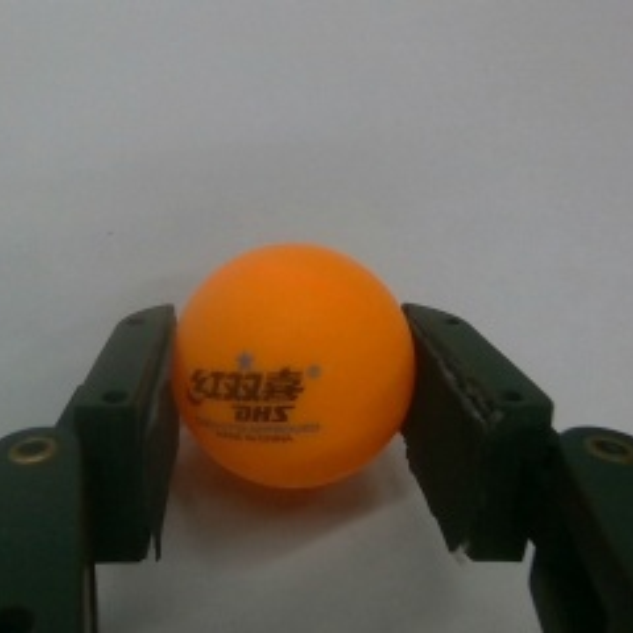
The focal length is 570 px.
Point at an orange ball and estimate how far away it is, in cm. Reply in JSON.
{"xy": [291, 378], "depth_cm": 6.7}
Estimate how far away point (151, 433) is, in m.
0.075
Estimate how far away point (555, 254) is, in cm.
14.8
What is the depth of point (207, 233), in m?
0.139
